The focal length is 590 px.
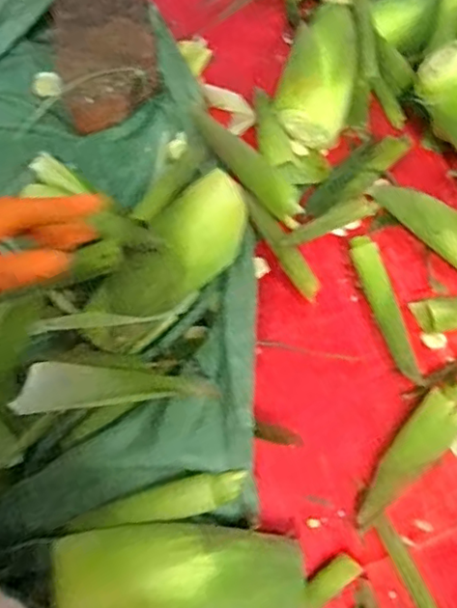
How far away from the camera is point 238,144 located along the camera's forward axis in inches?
25.07

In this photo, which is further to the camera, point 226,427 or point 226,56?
point 226,56

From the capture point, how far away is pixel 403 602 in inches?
20.66

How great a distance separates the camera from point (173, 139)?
65.2cm

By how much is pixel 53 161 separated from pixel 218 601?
0.456m

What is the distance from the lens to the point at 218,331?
1.857 feet

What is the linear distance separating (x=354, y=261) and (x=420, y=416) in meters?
0.166

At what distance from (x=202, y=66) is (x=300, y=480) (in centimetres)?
47.2

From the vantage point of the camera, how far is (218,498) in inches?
20.43

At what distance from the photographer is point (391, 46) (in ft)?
2.162

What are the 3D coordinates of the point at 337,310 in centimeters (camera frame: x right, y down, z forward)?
(11.3, 0.5, 61.0)

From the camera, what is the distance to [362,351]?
59.7 centimetres

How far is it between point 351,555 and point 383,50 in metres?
0.532

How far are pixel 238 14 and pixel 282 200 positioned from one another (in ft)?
0.883

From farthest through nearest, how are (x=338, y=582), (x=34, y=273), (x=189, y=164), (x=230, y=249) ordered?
(x=189, y=164)
(x=230, y=249)
(x=338, y=582)
(x=34, y=273)

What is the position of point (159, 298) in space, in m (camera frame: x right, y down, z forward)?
(-0.063, -0.008, 0.565)

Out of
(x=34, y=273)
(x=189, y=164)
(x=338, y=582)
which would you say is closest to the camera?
(x=34, y=273)

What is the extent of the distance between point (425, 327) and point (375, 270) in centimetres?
7.6

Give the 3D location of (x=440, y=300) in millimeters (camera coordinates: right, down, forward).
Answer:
(215, -5, 592)

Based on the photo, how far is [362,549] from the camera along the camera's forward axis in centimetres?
54.2

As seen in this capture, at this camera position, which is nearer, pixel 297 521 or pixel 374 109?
pixel 297 521

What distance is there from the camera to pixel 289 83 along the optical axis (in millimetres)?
608

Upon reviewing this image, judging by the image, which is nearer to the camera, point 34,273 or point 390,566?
point 34,273
